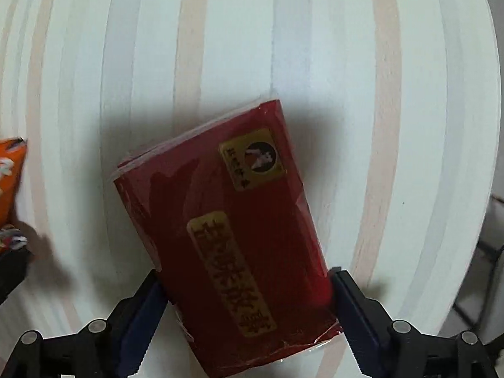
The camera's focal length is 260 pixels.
Edge to edge, the red packet near (216, 205) spans fifty-four millimetres.
In camera coordinates, the red packet near (216, 205) has a depth of seventy-eight millimetres.
